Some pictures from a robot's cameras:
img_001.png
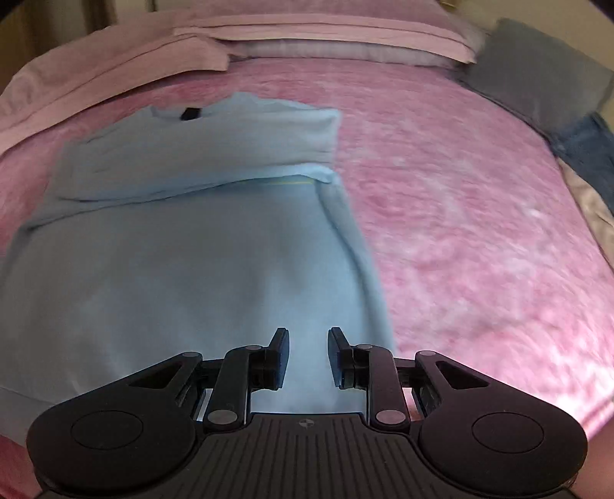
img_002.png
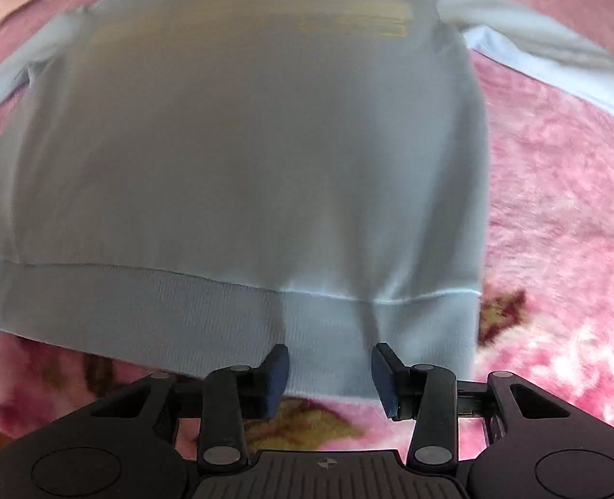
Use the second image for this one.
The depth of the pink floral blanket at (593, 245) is 155 millimetres.
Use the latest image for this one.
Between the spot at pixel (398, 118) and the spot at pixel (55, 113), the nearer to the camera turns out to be the spot at pixel (398, 118).
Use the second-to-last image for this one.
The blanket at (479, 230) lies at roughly 270 millimetres from the camera.
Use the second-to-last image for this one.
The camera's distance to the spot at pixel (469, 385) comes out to 64 millimetres.
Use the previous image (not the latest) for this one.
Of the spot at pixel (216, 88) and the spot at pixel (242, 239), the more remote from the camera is the spot at pixel (216, 88).
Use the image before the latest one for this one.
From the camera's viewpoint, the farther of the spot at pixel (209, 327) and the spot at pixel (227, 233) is the spot at pixel (227, 233).
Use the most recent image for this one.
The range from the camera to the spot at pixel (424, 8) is 270 millimetres.
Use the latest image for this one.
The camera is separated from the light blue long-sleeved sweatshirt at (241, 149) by 210 millimetres.
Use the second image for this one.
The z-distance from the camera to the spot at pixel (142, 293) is 179 millimetres.
